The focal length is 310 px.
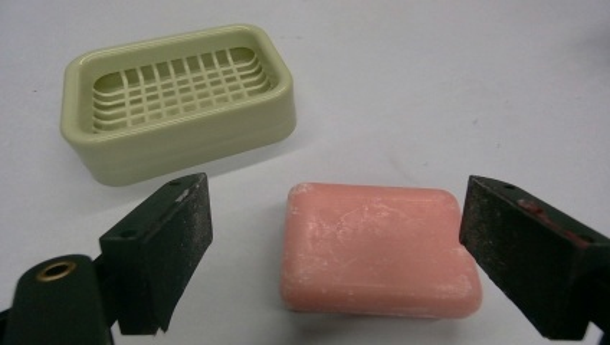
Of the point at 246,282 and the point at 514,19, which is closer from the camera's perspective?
the point at 246,282

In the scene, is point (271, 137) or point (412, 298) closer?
point (412, 298)

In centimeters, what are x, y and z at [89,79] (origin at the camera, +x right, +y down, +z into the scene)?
(-13.0, -5.6, 18.6)

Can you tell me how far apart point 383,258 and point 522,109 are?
0.561 ft

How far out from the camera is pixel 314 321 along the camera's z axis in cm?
13.2

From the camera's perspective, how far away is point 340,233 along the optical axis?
12.5cm

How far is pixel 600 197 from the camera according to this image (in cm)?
17.2

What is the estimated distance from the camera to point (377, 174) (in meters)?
0.179

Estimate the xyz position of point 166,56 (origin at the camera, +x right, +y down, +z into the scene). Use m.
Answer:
(-0.091, -0.076, 0.203)

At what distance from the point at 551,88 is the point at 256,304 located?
253 millimetres

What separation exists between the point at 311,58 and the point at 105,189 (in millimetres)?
169

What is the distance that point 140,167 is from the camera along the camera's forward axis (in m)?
0.166

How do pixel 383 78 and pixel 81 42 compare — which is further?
pixel 81 42

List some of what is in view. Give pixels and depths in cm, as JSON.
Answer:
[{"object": "soap", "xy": [377, 252], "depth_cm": 12.1}]

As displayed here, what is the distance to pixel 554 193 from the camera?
0.174 metres

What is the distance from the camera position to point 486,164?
18.5 cm

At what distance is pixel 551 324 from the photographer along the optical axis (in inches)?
2.52

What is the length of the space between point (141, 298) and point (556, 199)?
0.667ft
